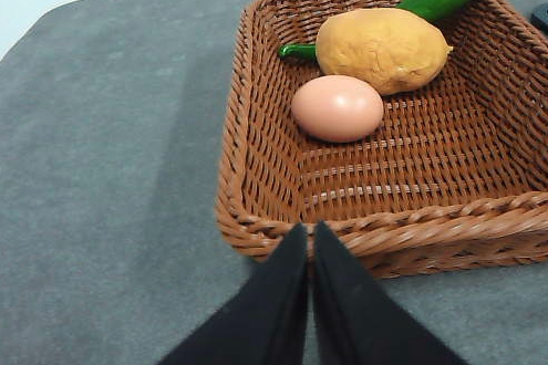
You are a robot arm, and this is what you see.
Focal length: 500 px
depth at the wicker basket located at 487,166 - 295 mm
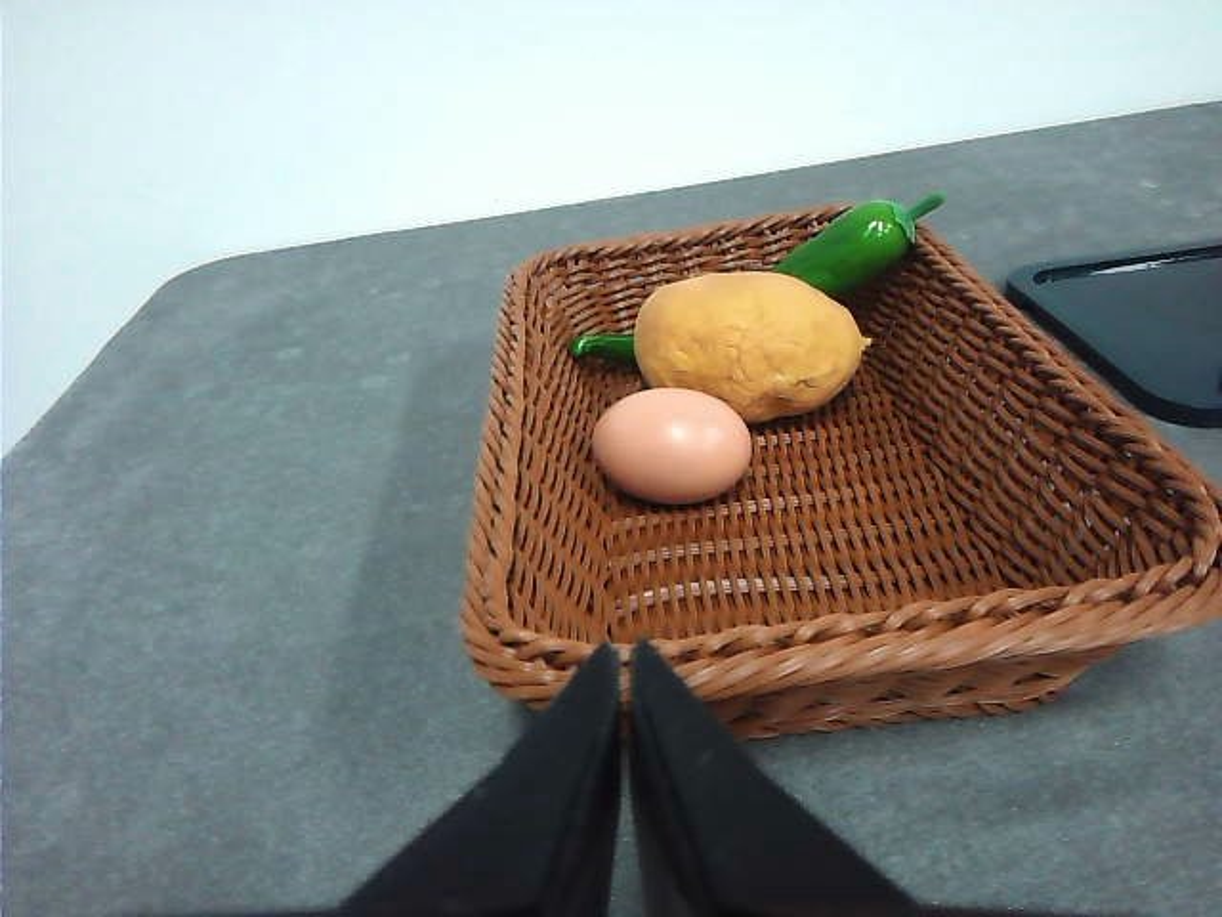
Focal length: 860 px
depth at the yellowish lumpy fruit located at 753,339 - 334 mm
